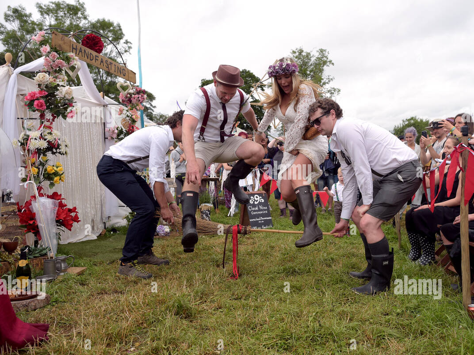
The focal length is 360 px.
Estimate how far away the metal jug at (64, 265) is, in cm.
441.0
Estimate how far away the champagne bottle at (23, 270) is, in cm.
365.2
